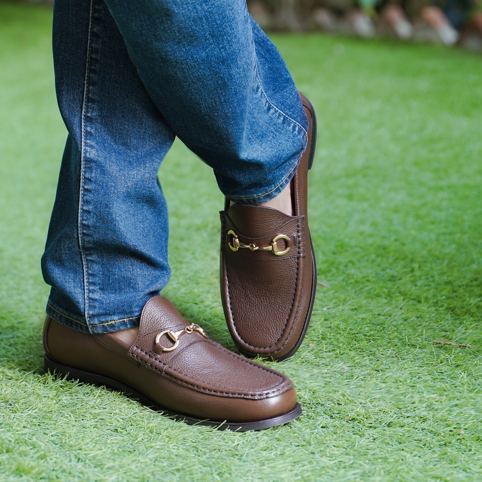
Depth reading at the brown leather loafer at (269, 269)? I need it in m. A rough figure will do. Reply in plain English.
The camera is 1.3 m from the brown leather loafer at (269, 269).
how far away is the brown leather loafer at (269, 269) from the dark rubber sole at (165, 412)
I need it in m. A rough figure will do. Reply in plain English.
About 0.2 m, straight-line.
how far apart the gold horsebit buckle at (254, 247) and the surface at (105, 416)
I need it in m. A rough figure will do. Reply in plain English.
Approximately 0.2 m.
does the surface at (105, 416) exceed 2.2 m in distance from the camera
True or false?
False.
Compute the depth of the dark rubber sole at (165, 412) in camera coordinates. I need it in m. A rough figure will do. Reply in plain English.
1.2 m, roughly.
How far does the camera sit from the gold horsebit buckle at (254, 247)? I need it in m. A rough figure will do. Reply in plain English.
About 1.3 m from the camera.
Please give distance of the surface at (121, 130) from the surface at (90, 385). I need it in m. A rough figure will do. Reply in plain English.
Estimated: 0.3 m.
